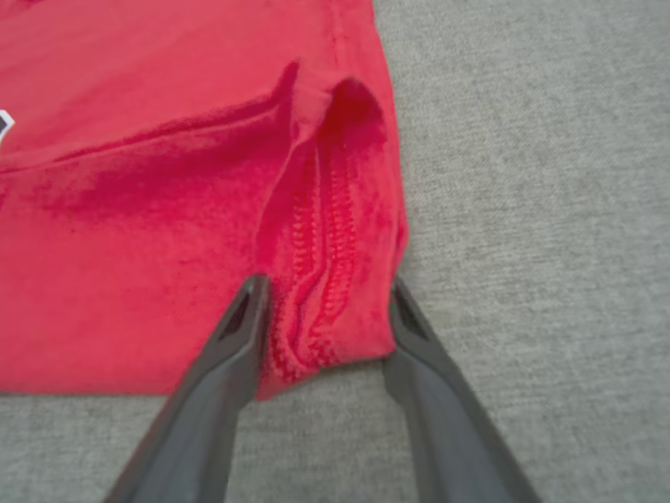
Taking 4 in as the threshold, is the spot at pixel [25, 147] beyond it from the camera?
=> yep
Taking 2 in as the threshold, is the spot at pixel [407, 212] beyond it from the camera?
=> yep
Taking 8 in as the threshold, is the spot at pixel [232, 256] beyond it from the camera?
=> nope
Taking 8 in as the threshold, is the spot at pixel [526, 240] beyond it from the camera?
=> nope
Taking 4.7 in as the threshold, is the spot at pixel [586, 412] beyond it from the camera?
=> nope
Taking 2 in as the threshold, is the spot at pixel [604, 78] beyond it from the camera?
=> yep
